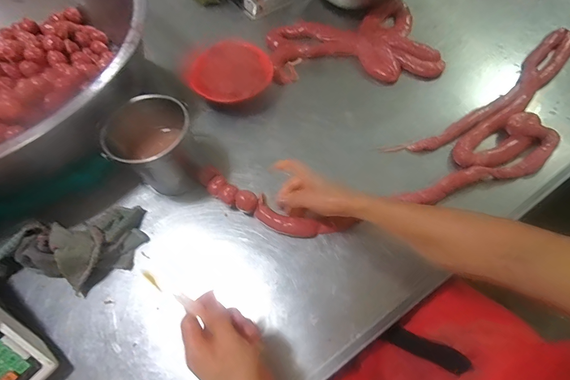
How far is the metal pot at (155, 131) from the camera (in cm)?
57.2
